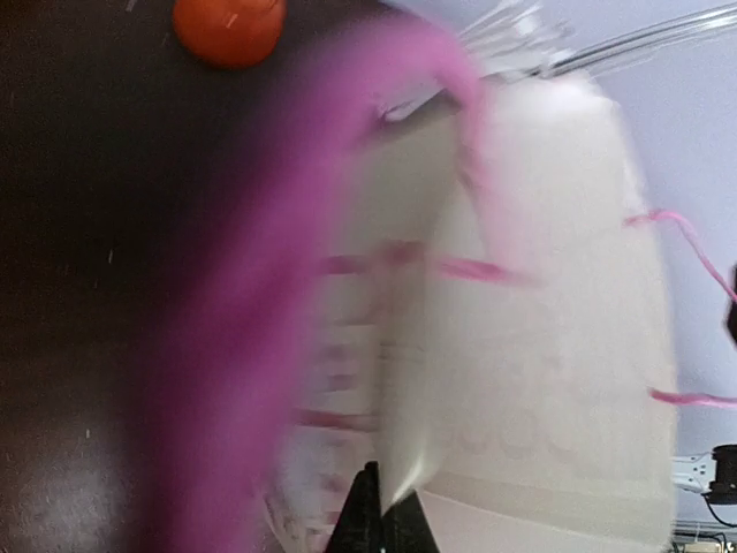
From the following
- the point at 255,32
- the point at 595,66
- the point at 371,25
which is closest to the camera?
the point at 255,32

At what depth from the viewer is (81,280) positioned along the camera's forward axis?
0.700 ft

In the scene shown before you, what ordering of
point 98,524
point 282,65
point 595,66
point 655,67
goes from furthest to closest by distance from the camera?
point 595,66 > point 655,67 > point 282,65 > point 98,524

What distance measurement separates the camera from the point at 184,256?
0.271 metres

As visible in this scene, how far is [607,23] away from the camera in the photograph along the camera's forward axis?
21.67 inches

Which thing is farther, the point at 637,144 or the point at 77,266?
the point at 637,144

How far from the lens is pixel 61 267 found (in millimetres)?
204

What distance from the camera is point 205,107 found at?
0.290m

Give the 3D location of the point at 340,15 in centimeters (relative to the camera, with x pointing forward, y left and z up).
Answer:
(41.9, 5.1, 35.5)

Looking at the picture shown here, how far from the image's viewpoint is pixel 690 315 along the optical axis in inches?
22.53

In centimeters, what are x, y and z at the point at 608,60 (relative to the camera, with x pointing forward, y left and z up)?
(63.4, -49.2, 48.8)

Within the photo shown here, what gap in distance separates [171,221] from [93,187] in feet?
0.223

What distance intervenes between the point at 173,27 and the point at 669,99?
839mm

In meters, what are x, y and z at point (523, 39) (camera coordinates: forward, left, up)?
(0.288, -0.131, 0.226)

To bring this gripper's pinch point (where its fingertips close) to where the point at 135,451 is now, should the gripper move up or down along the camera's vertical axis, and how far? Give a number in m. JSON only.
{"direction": "down", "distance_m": 0.065}

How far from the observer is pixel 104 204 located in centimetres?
22.9

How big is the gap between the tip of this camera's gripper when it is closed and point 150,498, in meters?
0.238

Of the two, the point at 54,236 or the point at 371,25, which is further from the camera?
the point at 371,25

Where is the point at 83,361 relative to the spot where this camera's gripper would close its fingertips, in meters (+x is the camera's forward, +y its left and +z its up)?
(0.115, 0.203, 0.002)

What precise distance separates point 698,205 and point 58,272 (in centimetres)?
90.4

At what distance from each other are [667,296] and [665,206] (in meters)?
0.174

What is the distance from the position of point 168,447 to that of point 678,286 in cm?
81.3

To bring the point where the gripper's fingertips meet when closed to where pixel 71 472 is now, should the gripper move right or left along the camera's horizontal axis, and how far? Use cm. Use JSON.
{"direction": "left", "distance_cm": 21.3}

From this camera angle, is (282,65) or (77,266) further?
(282,65)

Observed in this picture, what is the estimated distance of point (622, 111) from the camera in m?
0.641

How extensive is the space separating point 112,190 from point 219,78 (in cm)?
14.6

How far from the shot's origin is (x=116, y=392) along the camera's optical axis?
0.223 meters
